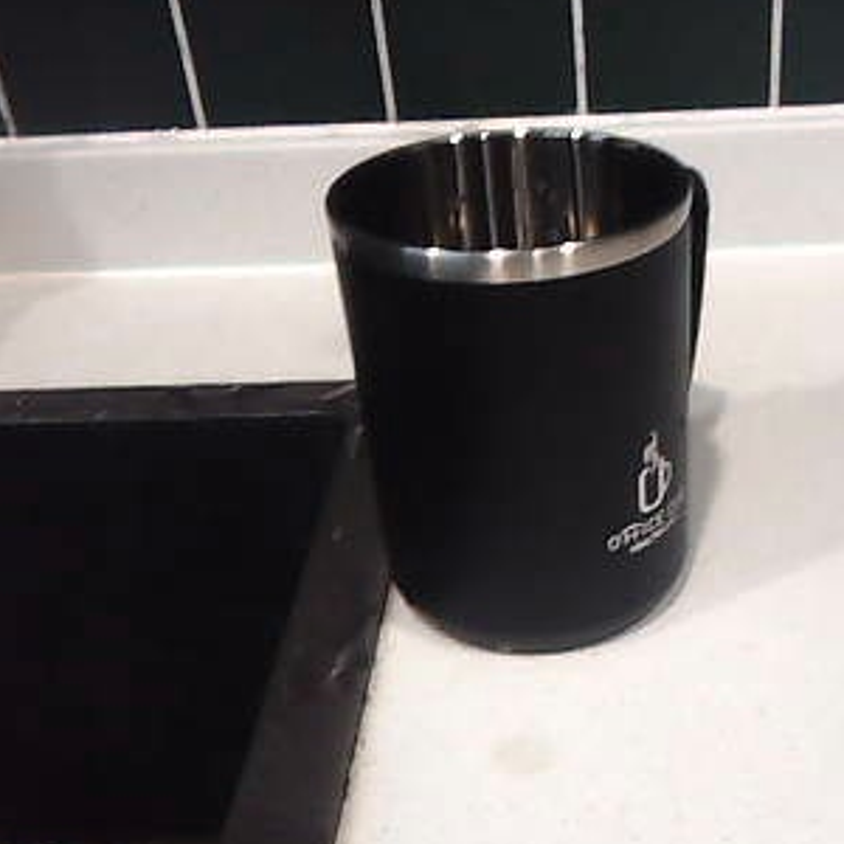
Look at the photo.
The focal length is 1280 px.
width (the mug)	3.0 inches
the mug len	5.1 inches
